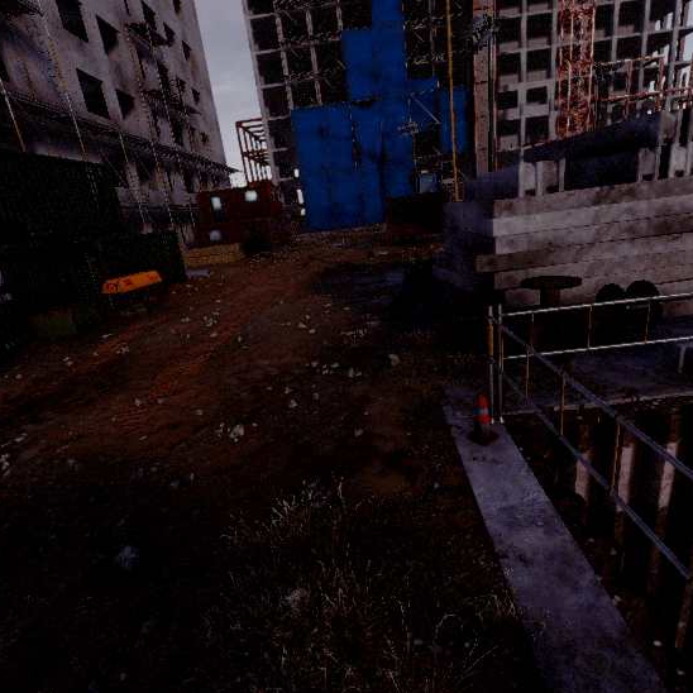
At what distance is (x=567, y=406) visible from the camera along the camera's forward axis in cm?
486

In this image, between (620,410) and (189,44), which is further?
(189,44)

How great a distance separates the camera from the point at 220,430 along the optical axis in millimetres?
5359

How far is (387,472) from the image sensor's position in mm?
4082

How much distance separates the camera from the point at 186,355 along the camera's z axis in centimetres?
882

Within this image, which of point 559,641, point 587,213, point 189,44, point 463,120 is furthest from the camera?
point 463,120

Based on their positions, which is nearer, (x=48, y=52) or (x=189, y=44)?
(x=48, y=52)

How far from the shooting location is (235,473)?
4442mm

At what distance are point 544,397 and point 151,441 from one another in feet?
16.9

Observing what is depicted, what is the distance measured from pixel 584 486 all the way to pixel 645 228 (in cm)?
476

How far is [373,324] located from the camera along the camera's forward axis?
8.91 meters

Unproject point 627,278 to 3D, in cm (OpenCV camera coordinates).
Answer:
(507, -122, 723)

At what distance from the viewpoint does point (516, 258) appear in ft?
23.2

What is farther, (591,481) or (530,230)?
(530,230)

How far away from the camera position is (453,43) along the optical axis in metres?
57.0

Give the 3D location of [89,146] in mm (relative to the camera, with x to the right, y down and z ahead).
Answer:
(-14521, -11303, 22914)

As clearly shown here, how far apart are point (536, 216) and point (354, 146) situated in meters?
57.4

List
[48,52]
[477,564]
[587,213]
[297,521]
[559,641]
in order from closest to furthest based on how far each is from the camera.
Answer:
1. [559,641]
2. [477,564]
3. [297,521]
4. [587,213]
5. [48,52]

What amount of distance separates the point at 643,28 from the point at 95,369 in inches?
2984

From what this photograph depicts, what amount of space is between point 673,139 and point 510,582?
7394 millimetres

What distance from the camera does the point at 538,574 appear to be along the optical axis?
9.24ft

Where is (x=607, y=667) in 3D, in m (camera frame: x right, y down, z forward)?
(1.45, 1.78, 2.24)

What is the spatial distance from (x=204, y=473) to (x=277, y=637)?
7.95ft
